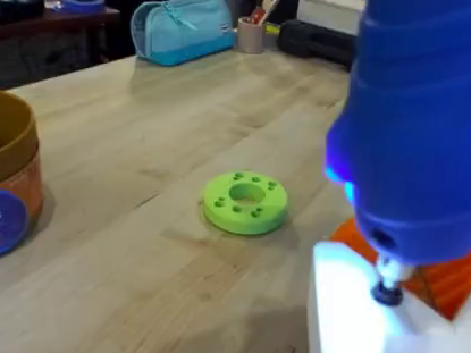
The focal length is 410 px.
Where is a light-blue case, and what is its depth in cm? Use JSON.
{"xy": [182, 32], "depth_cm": 73.4}
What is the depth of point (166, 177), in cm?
46.7
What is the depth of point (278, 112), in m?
0.651
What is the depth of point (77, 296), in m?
0.323
